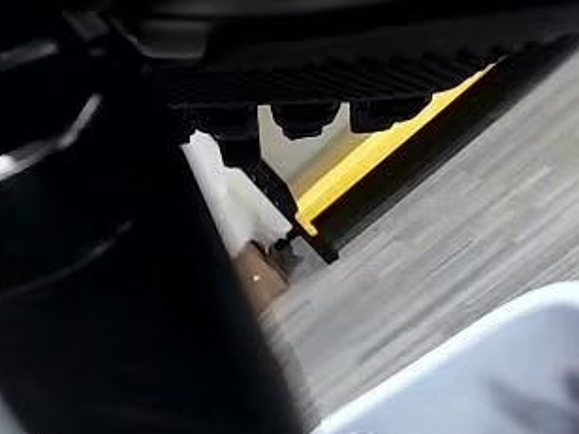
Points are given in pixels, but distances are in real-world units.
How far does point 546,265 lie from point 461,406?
2.667ft

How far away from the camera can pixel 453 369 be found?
1.102 feet

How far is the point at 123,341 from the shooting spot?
0.171ft

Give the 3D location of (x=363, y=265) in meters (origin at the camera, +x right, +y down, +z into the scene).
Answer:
(0.197, 0.134, 1.548)

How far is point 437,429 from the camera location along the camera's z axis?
0.342 metres

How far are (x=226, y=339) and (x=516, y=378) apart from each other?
1.034ft

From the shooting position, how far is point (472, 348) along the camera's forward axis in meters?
0.332

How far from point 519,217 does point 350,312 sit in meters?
0.447

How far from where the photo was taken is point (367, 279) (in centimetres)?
148.0

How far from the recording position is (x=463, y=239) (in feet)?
4.307

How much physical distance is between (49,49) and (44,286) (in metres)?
0.021

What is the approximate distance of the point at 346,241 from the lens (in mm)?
1735

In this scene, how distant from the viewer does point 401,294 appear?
1319 mm

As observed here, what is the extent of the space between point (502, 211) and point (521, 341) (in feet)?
3.339

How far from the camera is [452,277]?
1.238 metres

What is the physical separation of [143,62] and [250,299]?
2.8 centimetres

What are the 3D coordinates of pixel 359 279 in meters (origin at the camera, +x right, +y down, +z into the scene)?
(0.183, 0.166, 1.512)

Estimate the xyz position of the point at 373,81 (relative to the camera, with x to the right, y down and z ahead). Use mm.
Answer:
(10, -16, 69)
